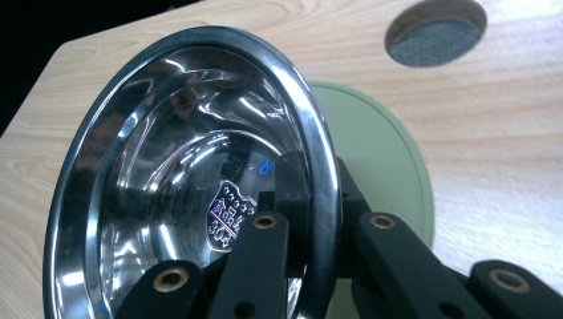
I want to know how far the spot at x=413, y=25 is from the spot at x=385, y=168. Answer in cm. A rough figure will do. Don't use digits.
ten centimetres
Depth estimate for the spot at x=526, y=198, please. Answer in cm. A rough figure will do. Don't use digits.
eleven centimetres
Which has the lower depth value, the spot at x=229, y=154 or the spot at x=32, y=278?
the spot at x=229, y=154
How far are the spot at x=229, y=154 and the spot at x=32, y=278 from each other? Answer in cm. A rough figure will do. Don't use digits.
twenty-three centimetres
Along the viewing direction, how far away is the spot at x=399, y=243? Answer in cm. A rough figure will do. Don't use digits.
six centimetres
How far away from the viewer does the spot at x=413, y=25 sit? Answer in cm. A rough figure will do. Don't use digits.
eighteen centimetres
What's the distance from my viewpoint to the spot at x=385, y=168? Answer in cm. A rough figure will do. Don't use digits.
fourteen centimetres
